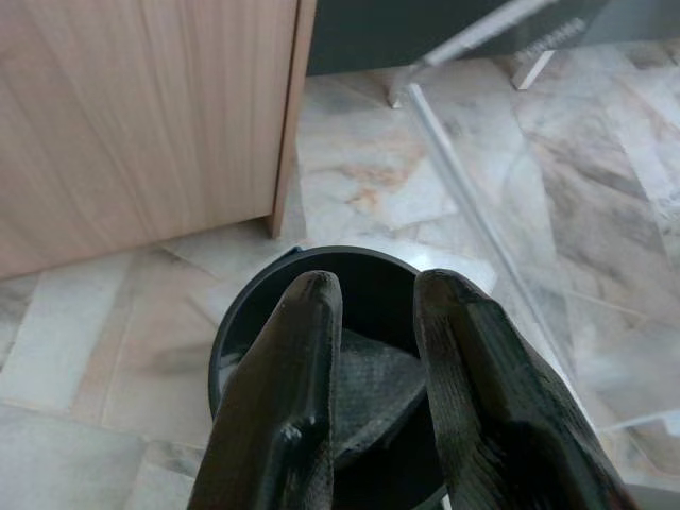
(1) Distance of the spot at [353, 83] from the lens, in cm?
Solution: Depth: 105.4 centimetres.
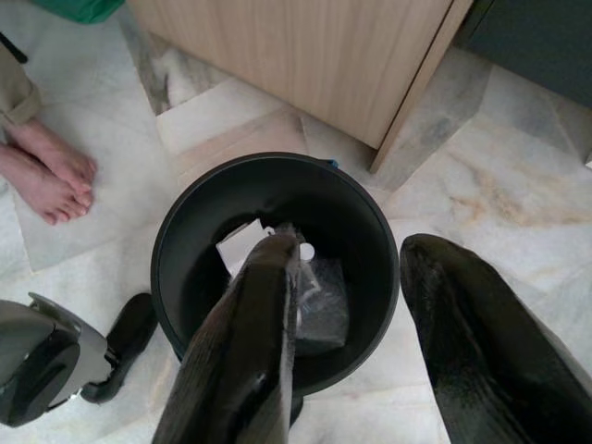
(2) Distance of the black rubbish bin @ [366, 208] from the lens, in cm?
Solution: Depth: 49.3 centimetres.
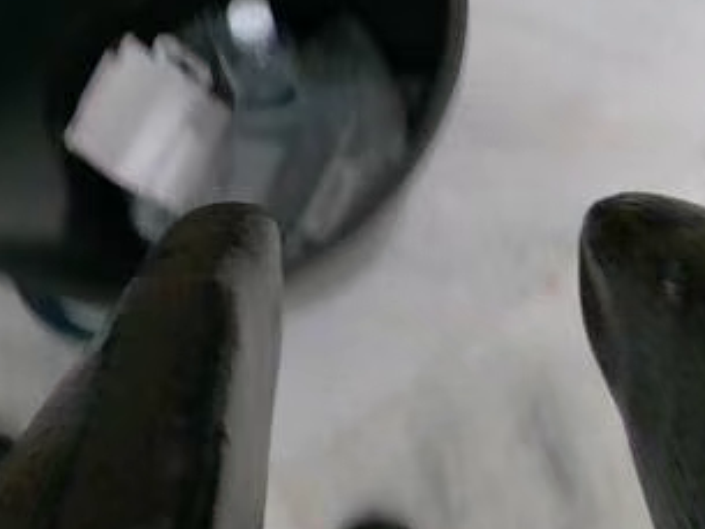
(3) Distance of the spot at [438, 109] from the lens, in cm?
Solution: Depth: 43.1 centimetres.
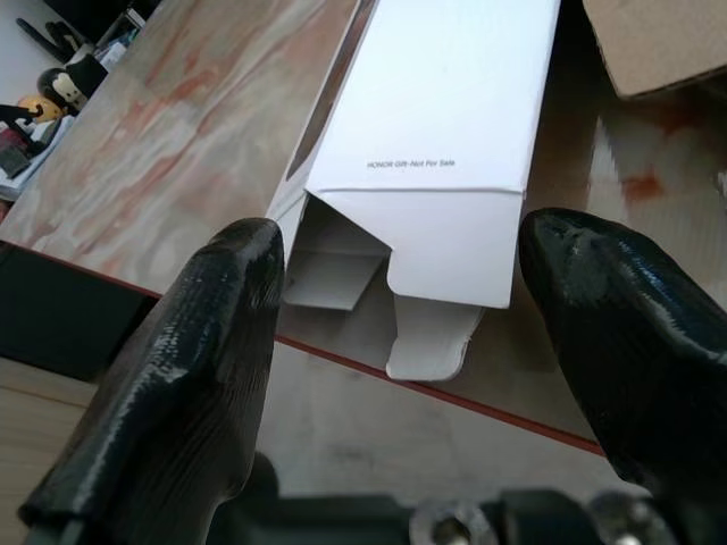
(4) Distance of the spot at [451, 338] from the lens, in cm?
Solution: Depth: 9.3 centimetres.
